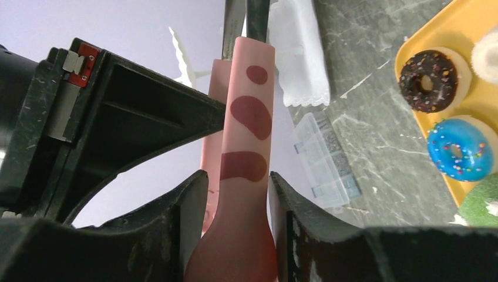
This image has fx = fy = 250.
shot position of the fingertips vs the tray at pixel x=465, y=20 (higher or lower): lower
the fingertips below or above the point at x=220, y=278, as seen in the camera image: above
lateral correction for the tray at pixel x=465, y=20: 21.0 centimeters right
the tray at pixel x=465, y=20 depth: 23.7 centimeters
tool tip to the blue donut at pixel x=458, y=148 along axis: 7.5 centimeters
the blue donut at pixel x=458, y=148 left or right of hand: right
